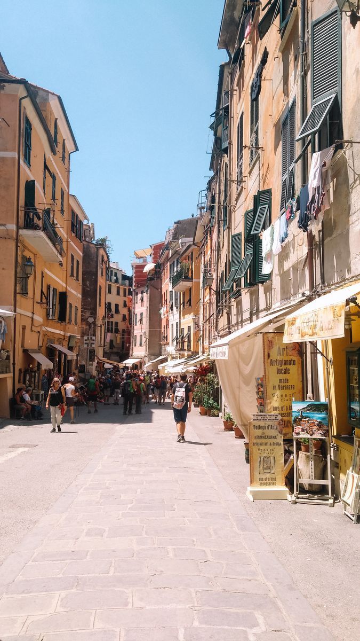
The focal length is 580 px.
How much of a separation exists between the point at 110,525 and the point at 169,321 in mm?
51655

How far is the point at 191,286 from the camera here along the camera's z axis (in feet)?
152

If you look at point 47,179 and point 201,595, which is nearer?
point 201,595

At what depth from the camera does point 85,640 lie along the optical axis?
3725mm

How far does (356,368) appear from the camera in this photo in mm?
7340

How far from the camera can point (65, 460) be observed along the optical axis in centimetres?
1177

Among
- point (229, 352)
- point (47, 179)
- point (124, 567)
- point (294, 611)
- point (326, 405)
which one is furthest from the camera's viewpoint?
point (47, 179)

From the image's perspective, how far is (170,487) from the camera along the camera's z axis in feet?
28.5

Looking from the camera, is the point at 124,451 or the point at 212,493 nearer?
the point at 212,493

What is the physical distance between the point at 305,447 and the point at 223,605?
4.02 meters

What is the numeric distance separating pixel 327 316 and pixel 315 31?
17.1 ft

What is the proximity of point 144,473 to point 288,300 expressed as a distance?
4.27 meters

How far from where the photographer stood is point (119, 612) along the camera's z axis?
13.6ft

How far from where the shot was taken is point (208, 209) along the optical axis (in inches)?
1430

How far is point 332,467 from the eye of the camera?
8.09 meters

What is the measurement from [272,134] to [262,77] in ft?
8.00

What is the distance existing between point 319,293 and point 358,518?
336 cm

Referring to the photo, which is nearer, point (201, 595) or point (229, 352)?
point (201, 595)

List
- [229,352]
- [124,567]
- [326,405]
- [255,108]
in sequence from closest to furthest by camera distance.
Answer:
1. [124,567]
2. [326,405]
3. [229,352]
4. [255,108]

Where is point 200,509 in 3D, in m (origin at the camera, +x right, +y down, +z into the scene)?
(0.26, 2.40, 7.34)

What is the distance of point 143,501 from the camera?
25.2ft

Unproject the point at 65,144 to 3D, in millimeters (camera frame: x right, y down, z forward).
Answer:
(-6971, -10683, 35188)

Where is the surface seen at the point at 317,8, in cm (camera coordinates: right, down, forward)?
(219, -496, 921)
